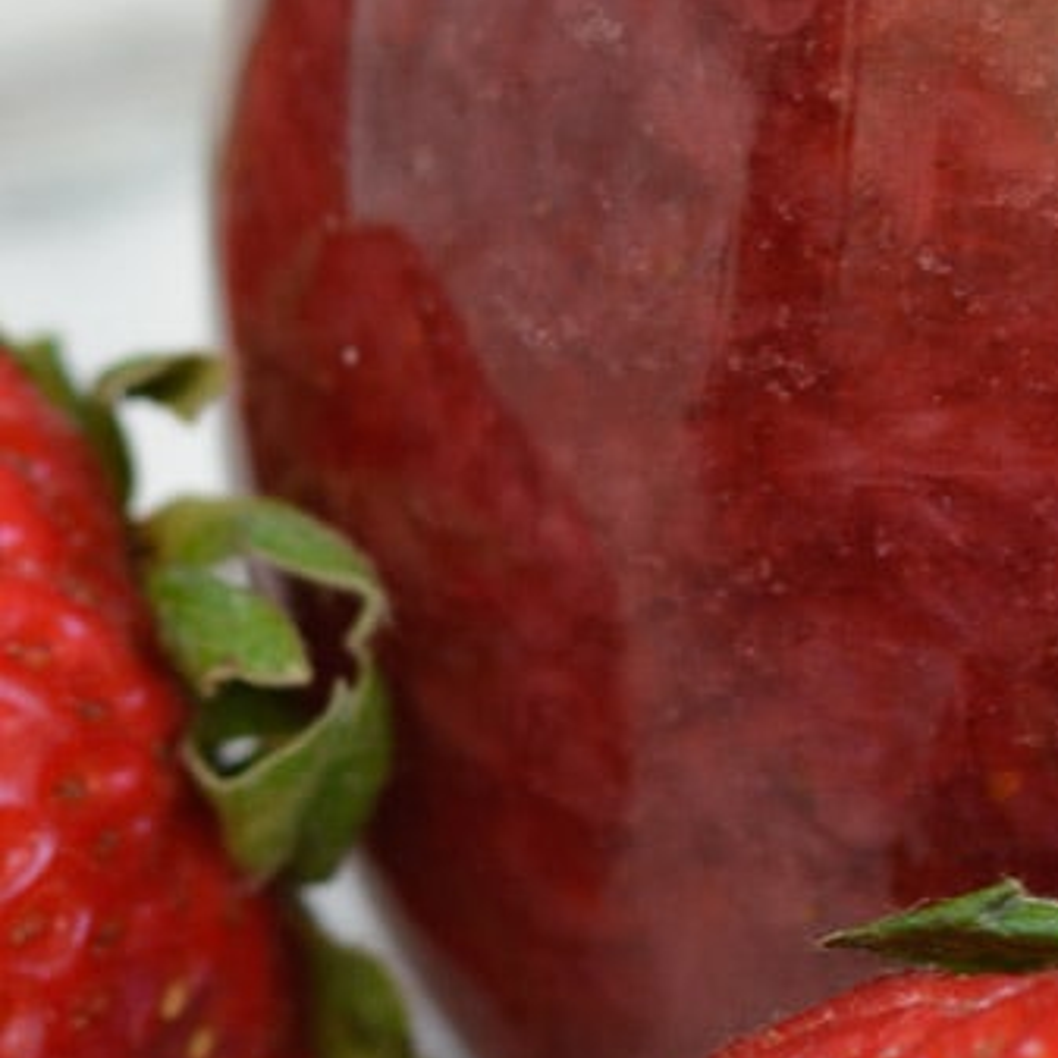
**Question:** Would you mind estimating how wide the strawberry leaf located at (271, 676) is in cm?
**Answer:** 0.7 centimeters

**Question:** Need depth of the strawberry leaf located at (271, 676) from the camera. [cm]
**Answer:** 26.7 centimeters

